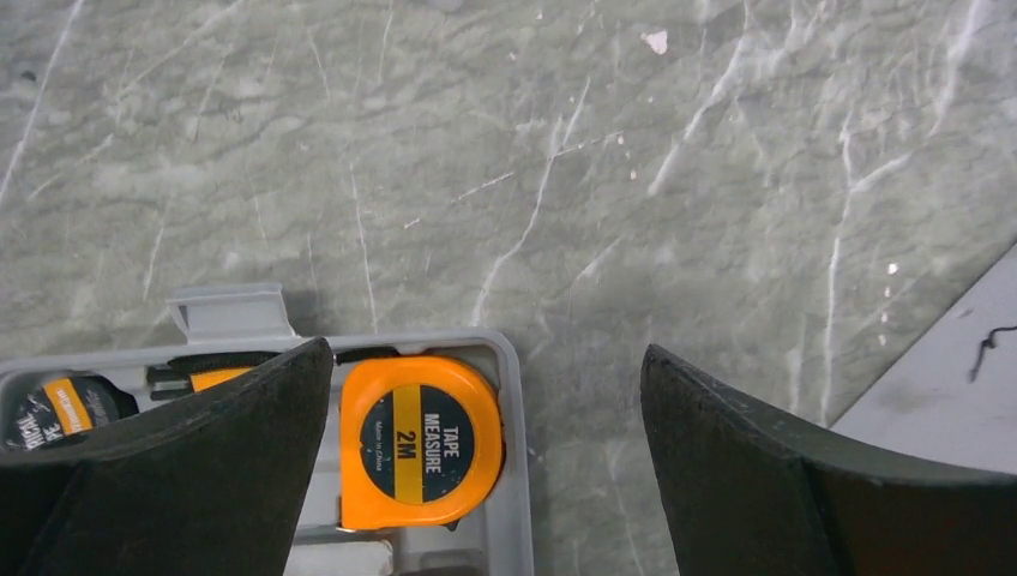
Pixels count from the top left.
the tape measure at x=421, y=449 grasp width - 2.3 in
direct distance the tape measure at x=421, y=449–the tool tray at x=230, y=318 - 3.3 in
